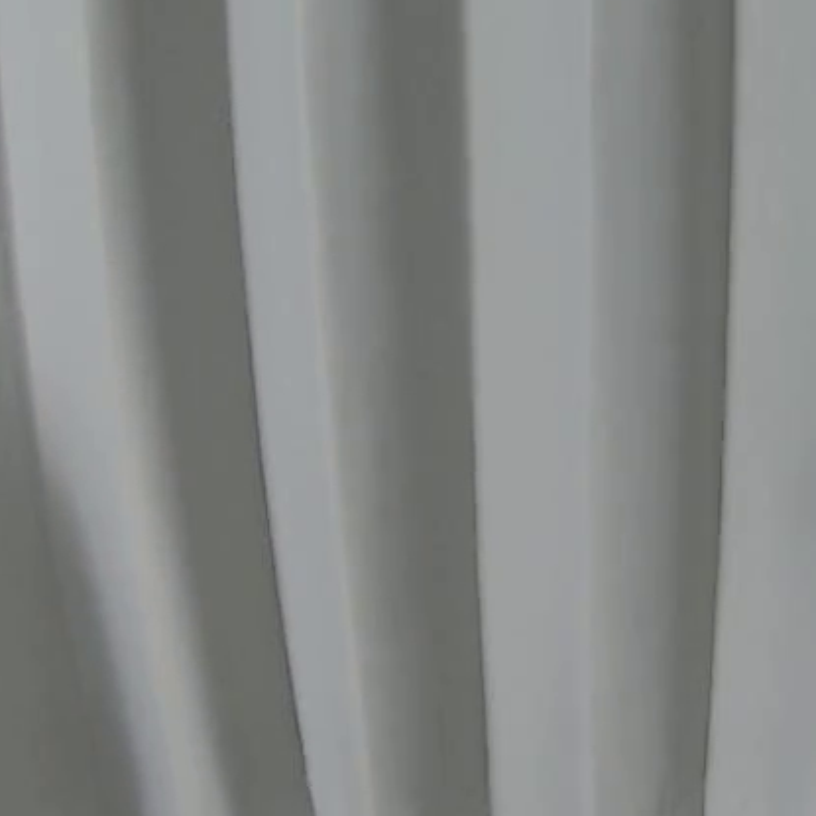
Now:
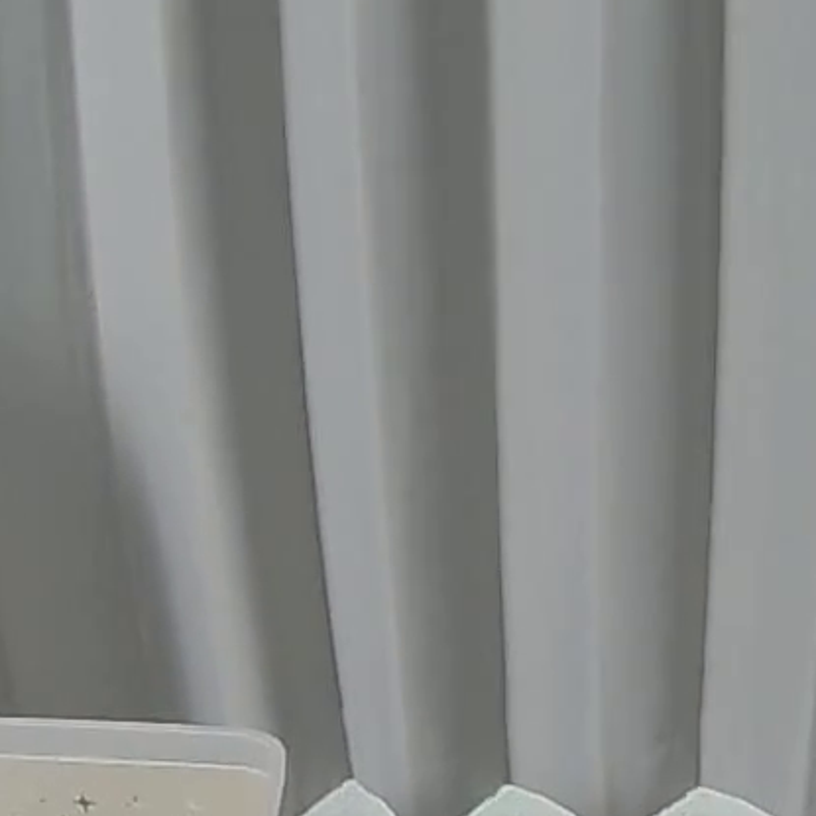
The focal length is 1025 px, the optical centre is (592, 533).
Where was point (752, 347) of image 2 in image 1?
[765, 374]
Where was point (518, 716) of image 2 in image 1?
[501, 784]
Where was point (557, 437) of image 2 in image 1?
[542, 478]
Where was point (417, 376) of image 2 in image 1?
[381, 410]
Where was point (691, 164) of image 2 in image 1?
[696, 164]
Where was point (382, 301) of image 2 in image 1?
[338, 325]
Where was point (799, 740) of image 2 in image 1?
out of view
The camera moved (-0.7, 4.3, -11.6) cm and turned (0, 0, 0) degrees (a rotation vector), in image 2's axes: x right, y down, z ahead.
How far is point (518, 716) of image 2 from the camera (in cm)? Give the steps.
Match in image 1: (501, 784)
Lens distortion: small
Without the rotation = (501, 784) rotated by (0, 0, 0) degrees = (501, 784)
Parallax in y = 784 - 716 = 68 px
Pixels from centre = 784 - 533 = 251 px
Depth = (focal length * move down - pixels from centre * move ahead) / parallax = (1025 * 4.3 - 251 * (-11.6)) / 68 = (4407.5 - (-2911.6)) / 68 = 7319.1 / 68 = 107.6 cm
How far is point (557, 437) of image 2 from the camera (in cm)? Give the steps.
Match in image 1: (542, 478)
Lens distortion: small
Without the rotation = (542, 478) rotated by (0, 0, 0) degrees = (542, 478)
Parallax in y = 478 - 437 = 41 px
Pixels from centre = 478 - 533 = -55 px
Depth = (focal length * move down - pixels from centre * move ahead) / parallax = (1025 * 4.3 - (-55) * (-11.6)) / 41 = (4407.5 - 638) / 41 = 3769.5 / 41 = 91.9 cm
